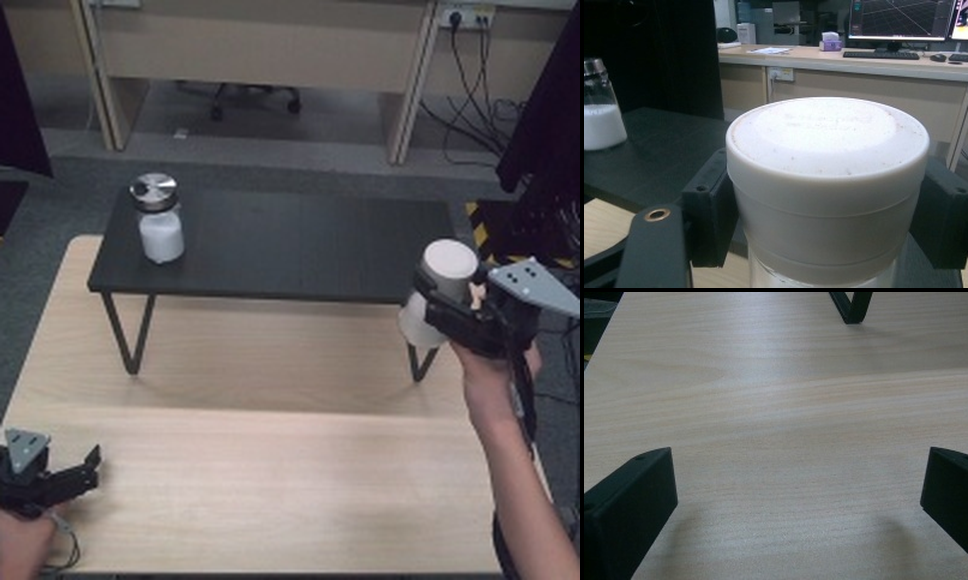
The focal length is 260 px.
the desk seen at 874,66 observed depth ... 1.28m
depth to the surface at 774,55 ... 1.53m
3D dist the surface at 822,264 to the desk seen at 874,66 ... 1.38m
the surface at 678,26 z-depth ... 1.42m
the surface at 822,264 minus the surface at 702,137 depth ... -0.27m
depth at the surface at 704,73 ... 1.49m
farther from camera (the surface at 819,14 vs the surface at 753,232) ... the surface at 819,14
